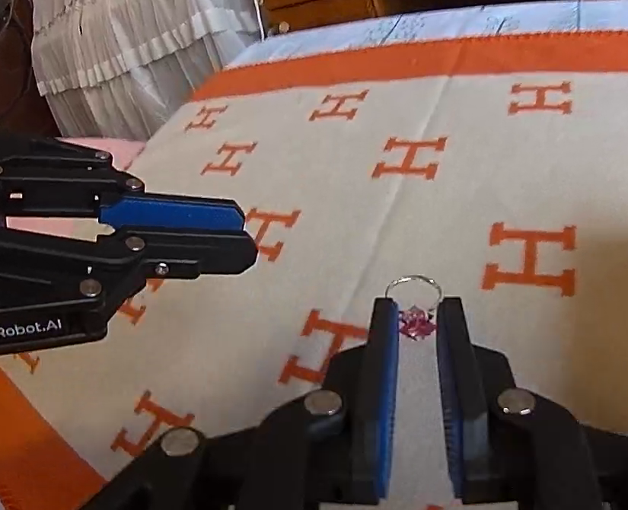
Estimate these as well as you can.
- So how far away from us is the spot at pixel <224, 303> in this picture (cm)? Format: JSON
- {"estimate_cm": 28.3}
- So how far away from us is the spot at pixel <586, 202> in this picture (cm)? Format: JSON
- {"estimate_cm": 21.8}
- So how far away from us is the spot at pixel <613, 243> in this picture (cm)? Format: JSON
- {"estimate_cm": 19.5}
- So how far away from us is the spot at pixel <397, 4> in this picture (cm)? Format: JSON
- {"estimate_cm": 102.4}
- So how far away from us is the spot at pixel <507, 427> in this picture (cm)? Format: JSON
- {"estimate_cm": 7.5}
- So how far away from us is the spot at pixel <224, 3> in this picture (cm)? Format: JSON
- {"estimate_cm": 119.2}
